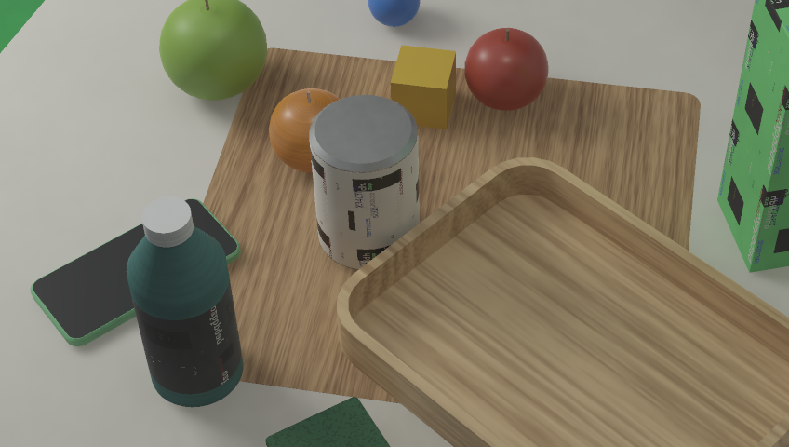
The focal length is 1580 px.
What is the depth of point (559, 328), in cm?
108.8
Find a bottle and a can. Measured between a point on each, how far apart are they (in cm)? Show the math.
Bottle: pixel (184, 307), depth ≈ 97.8 cm
Can: pixel (364, 177), depth ≈ 105.4 cm
Difference in the image plane ≈ 13.8 cm
Depth difference = 105.4 - 97.8 = 7.6 cm
Distance = sqrt(difference in the image plane^2 + depth difference^2) = sqrt(13.8^2 + 7.6^2) = 15.8 cm
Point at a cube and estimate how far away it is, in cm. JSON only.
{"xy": [425, 84], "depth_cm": 119.6}
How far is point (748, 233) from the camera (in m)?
1.108
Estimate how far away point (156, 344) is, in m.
1.011
